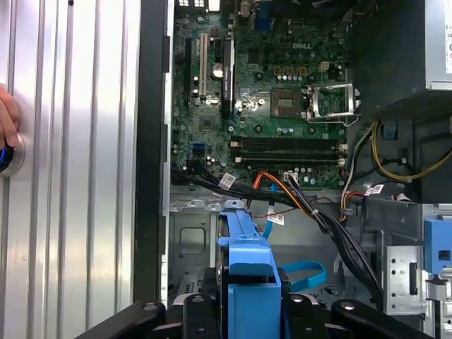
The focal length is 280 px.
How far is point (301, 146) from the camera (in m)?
0.386
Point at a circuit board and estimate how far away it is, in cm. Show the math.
Location: (280, 56)
Edges: (254, 176), (263, 20)
Span in the image = √((263 - 254)² + (176 - 20)²) = 156 px
Actual span ≈ 21.7 cm
Depth = focal length × actual span / span in the image = 280 × 21.7 / 156 = 38.9 cm
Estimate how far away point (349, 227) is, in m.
0.352
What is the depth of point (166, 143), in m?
0.234
